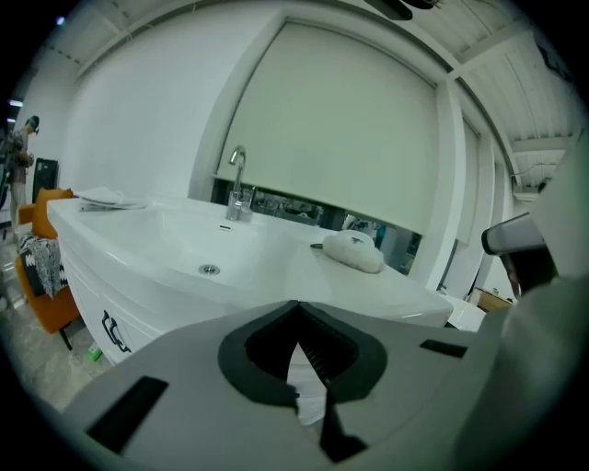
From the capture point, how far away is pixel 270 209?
4.431ft

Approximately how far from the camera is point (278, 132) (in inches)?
26.02

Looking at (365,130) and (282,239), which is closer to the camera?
(282,239)

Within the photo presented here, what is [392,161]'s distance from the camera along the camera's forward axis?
0.729 m

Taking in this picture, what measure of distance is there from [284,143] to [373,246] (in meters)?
0.672

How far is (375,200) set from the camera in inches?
30.42

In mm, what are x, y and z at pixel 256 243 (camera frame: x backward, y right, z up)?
(-470, -131, -34)

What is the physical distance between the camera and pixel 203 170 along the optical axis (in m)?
0.594

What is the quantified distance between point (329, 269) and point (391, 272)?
0.180 metres

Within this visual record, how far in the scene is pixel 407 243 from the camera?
1177 mm

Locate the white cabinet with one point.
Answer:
(97, 299)

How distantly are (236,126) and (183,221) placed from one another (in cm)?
60.0

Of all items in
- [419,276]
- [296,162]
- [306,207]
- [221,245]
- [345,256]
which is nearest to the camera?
[345,256]

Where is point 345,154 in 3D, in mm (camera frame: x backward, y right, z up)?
(-707, 295, 457)

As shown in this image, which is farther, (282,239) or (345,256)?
(282,239)

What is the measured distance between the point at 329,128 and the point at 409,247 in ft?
4.454

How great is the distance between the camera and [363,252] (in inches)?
13.07

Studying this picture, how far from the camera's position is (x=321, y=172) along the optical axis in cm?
72.2
